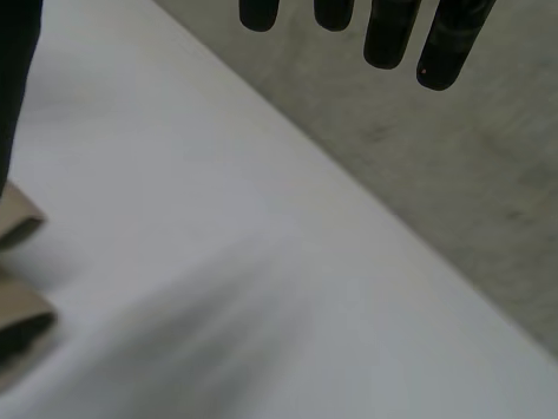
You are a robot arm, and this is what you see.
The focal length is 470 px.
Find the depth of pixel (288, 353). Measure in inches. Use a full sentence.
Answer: Pixel (288, 353) is at a depth of 14.4 inches.
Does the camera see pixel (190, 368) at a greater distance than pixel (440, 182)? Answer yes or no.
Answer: No
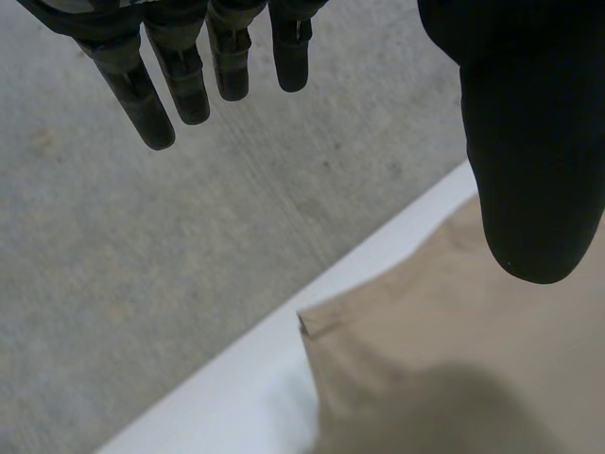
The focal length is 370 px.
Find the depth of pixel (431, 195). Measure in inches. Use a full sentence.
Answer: Pixel (431, 195) is at a depth of 26.2 inches.
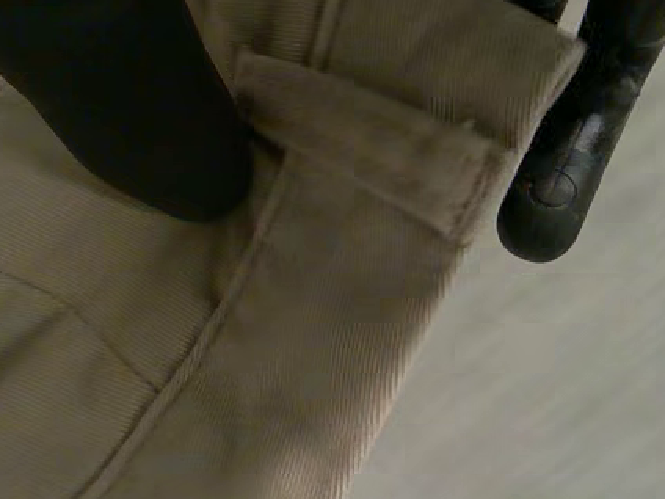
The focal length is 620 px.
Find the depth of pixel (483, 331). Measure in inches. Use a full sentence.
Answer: Pixel (483, 331) is at a depth of 20.8 inches.
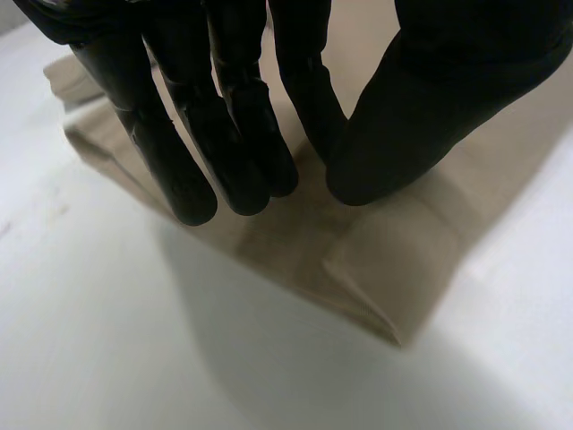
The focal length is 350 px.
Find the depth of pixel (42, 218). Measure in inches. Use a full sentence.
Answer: Pixel (42, 218) is at a depth of 8.1 inches.
